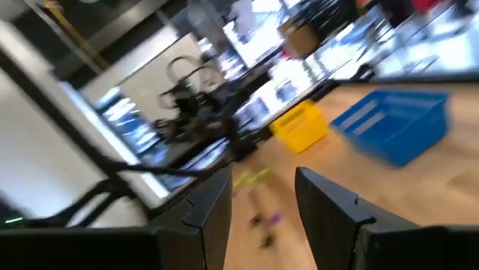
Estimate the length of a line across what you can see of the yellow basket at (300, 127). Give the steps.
Physical span ≈ 10.6 cm
Edge pixels: (281, 141), (321, 113)
Span in pixels = √((321 - 281)² + (141 - 113)²) = 49 px
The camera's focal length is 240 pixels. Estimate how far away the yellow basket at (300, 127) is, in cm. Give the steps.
Depth = focal length · physical span / span in pixels = 240 · 10.6 / 49 = 51.9 cm
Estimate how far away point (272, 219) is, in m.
0.425
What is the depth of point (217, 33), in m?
2.591
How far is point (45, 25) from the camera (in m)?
2.449
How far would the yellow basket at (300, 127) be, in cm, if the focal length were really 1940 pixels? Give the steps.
Depth = focal length · physical span / span in pixels = 1940 · 10.6 / 49 = 419.7 cm
